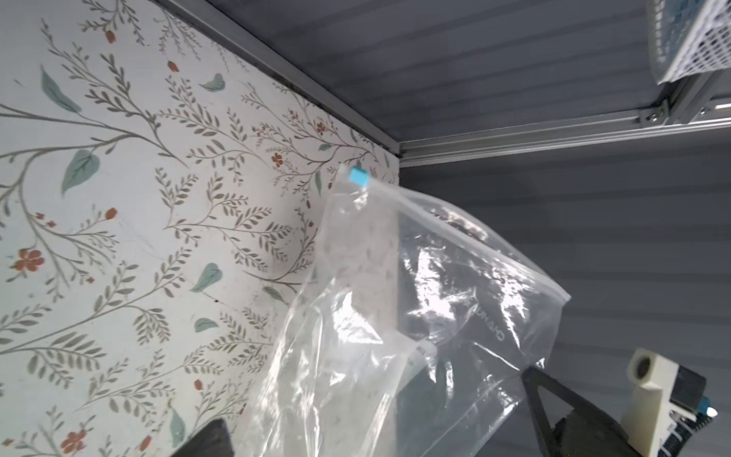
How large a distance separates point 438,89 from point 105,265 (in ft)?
1.391

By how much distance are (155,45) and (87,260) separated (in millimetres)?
163

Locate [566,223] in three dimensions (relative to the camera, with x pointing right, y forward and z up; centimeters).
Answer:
(34.7, 56.3, 0.8)

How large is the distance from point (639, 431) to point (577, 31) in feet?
1.210

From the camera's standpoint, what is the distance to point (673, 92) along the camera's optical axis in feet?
1.468

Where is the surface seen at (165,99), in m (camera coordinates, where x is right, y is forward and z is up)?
(-0.160, 0.301, 0.097)

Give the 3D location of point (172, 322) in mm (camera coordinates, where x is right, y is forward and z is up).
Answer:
(-156, 298, -72)

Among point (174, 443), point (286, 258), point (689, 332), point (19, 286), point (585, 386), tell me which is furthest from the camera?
point (585, 386)

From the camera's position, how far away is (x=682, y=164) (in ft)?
1.593

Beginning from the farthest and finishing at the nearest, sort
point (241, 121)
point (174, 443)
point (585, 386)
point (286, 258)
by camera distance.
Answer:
point (585, 386), point (286, 258), point (241, 121), point (174, 443)

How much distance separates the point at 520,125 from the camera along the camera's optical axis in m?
0.590

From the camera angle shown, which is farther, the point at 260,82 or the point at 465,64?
the point at 465,64

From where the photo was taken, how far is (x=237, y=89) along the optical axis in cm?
36.0

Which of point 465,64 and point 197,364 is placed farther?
point 465,64

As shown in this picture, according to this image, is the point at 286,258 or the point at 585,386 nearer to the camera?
the point at 286,258

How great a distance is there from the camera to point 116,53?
273 mm

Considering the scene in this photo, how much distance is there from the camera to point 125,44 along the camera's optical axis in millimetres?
278

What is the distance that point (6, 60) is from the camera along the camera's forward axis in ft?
0.741

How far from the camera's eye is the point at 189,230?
1.027ft

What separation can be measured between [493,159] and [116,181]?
573mm

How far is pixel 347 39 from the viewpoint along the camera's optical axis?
1.311 ft

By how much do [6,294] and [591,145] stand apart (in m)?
0.701

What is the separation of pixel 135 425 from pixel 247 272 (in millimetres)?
141
